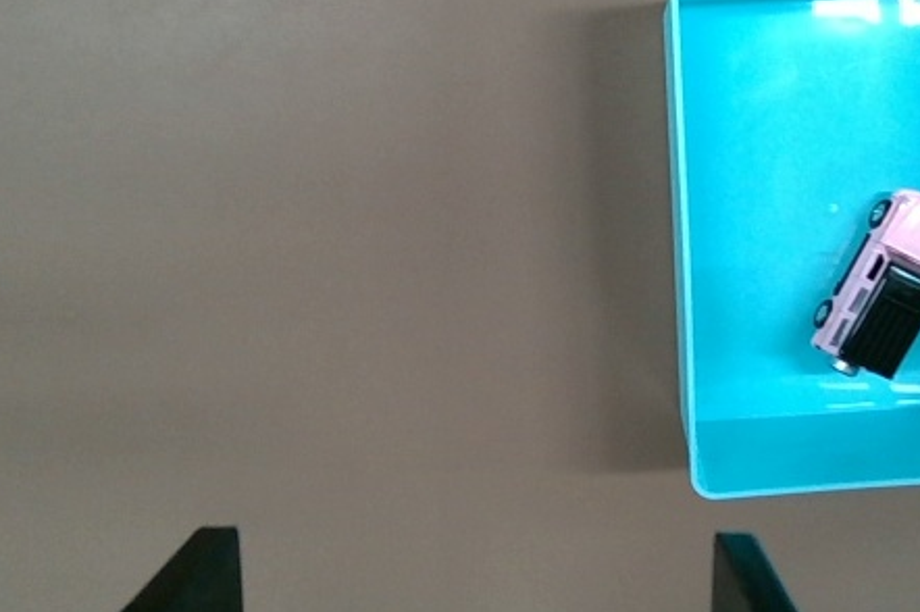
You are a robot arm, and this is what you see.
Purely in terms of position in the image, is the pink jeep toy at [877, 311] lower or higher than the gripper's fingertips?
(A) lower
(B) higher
B

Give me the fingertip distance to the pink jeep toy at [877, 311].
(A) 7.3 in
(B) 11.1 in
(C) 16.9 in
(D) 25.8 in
C

